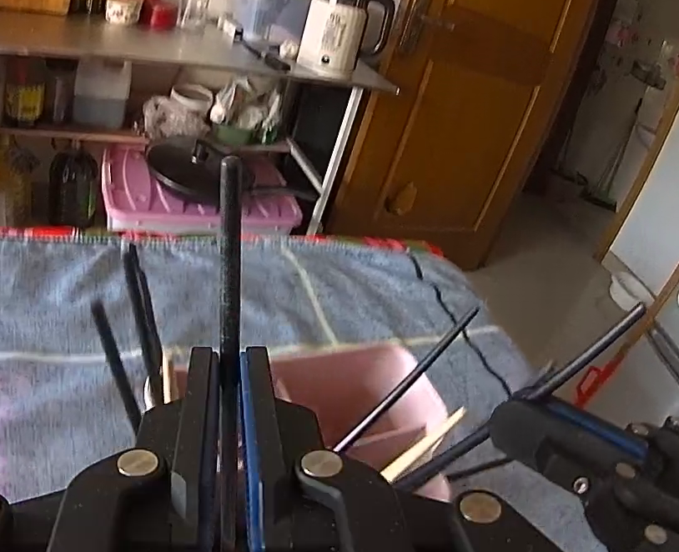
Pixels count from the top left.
[request] For this image, determine the depth of the kettle seen at x=339, y=26. In inches, please. Round it. Spell it out.
[reply] forty-four inches
[request] Estimate the distance from the camera to the metal shelf seen at x=148, y=38. In inches, please. Round it. Spell it out.
[reply] forty-two inches
[request] How long would a straight line from the pink plastic utensil holder seen at x=327, y=380 to the metal shelf seen at x=148, y=38 be, in inches? Round it. Spell it out.
[reply] forty-three inches
[request] Which is the more faraway one, the pink plastic utensil holder seen at x=327, y=380 or the black chopstick seen at x=231, y=255?
[reply] the pink plastic utensil holder
[request] the depth at point x=490, y=236, in inches? Round it. Spell it out.
[reply] eighty-one inches
[request] Say the depth of point x=194, y=183. In inches, please. Round it. Spell it out.
[reply] forty-nine inches
[request] what is distance of point x=593, y=288 to the camera
In inches, please. Round it. Spell it out.
[reply] ninety-seven inches
